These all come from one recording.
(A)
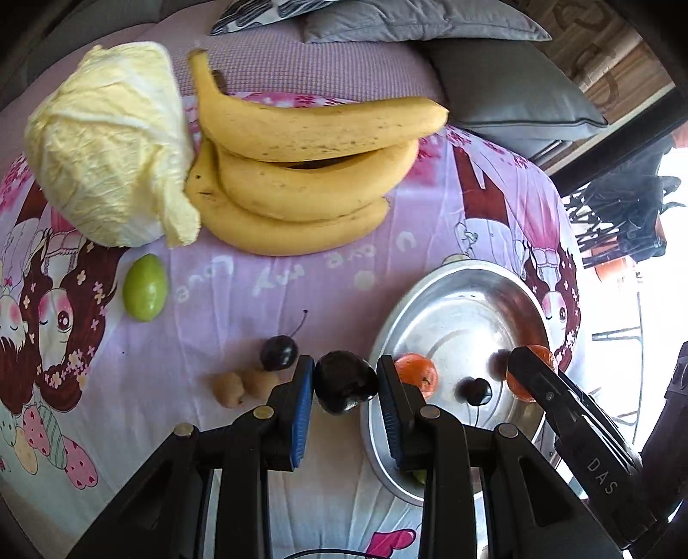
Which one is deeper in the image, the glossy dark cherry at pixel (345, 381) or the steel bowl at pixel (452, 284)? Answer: steel bowl
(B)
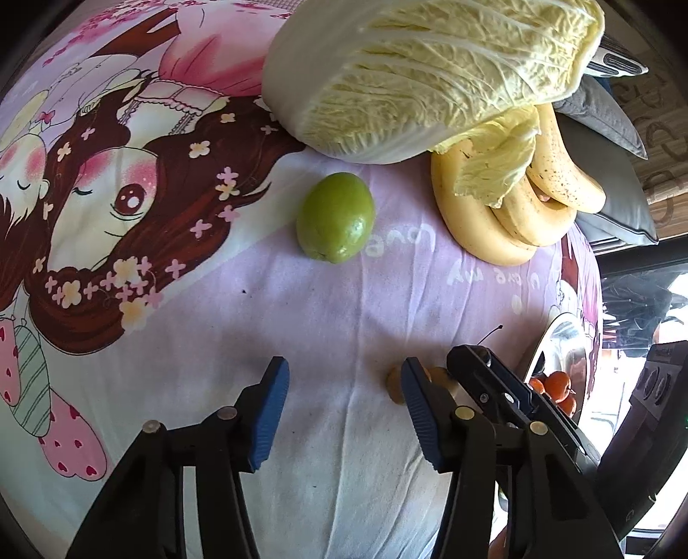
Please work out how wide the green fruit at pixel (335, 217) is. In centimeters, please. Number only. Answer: 3.9
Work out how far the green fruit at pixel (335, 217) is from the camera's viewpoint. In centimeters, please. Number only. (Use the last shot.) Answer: 11.9
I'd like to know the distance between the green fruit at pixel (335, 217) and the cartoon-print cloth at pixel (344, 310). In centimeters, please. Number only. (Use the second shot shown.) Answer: 5.1
